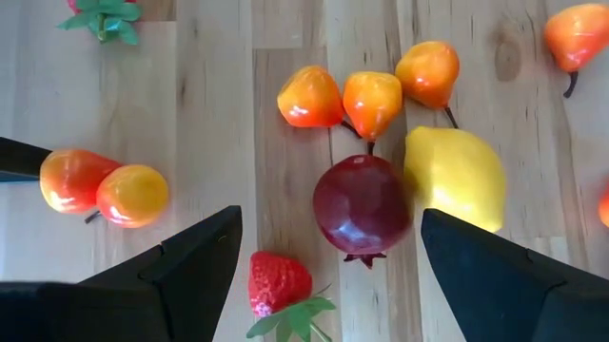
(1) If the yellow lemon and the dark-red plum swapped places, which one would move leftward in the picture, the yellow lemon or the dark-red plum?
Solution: the yellow lemon
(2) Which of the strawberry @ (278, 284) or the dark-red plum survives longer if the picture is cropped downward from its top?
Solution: the strawberry
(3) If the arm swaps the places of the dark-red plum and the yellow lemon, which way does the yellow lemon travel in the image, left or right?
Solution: left
